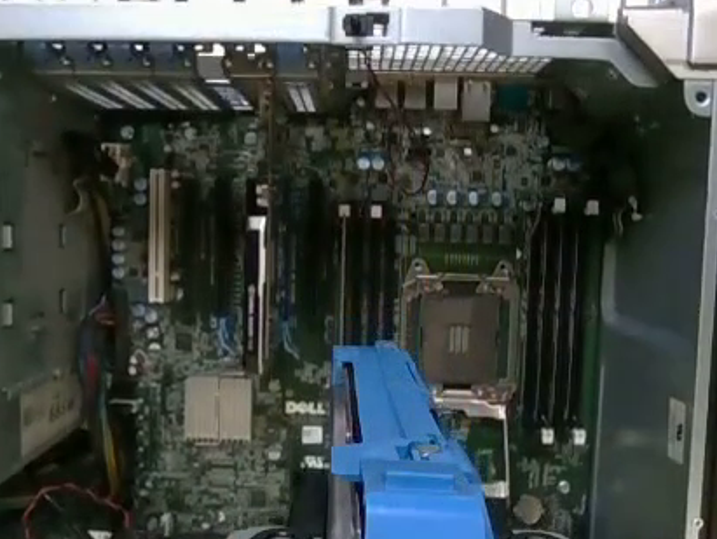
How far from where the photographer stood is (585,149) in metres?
0.455

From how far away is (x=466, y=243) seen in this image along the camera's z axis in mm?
455

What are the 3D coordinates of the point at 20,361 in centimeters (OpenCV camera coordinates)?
(-17.5, 4.8, 34.7)

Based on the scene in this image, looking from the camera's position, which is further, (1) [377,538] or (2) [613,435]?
(2) [613,435]

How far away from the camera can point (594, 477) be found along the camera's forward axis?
1.530ft

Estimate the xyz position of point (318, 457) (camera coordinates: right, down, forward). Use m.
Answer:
(-0.027, 0.127, 0.460)

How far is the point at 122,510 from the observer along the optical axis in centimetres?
42.5

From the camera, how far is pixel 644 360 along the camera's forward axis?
0.400m

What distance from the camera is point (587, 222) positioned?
454 millimetres

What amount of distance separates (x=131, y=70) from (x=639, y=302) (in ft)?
1.013

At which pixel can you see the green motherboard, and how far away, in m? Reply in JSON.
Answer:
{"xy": [299, 314], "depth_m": 0.454}

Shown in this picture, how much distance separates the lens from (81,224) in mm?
418

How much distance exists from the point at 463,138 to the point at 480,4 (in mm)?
92

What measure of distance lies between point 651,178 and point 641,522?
0.630 feet

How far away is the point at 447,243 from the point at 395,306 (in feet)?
0.175

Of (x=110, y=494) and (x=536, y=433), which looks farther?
(x=536, y=433)

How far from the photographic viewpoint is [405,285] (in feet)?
1.491

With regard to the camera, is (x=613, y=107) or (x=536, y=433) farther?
(x=536, y=433)
